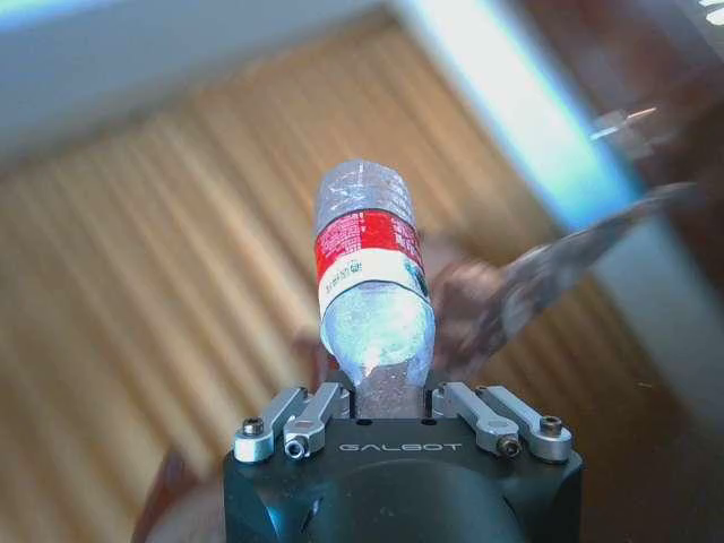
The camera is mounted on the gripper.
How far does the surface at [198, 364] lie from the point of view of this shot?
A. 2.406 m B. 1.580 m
B
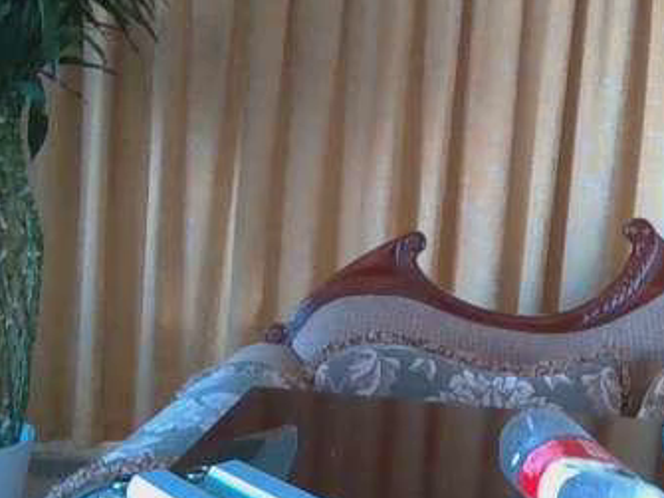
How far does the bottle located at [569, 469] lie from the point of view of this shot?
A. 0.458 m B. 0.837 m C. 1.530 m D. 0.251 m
A
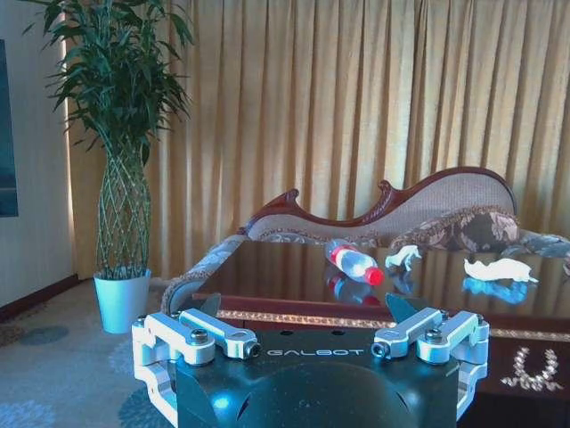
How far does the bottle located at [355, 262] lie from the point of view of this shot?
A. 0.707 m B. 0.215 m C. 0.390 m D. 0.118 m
A
